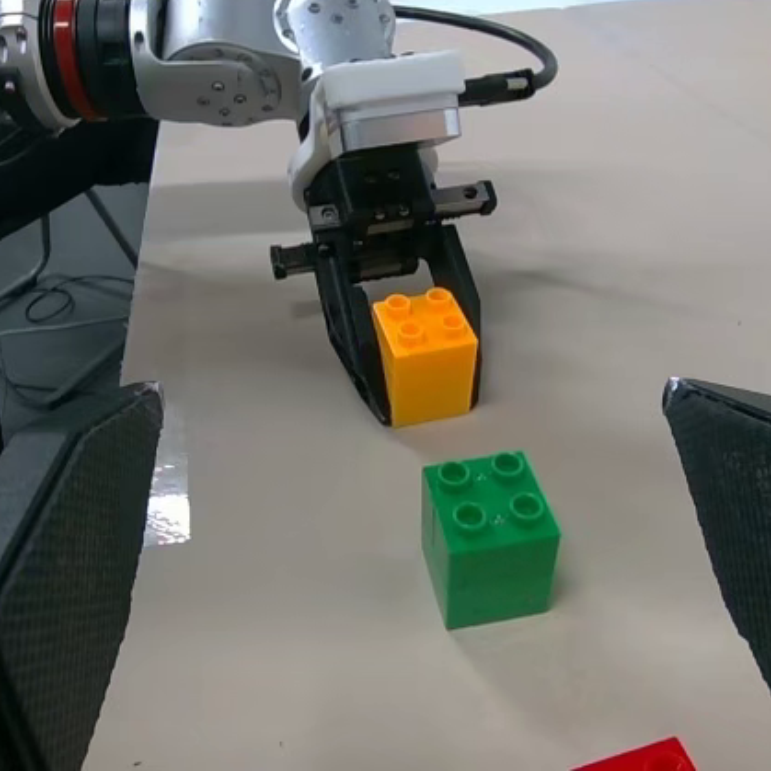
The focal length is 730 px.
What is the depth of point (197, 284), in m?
0.358
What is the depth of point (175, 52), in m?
0.310
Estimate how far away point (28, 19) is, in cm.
31.3
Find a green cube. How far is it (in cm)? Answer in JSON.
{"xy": [488, 521], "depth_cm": 19.2}
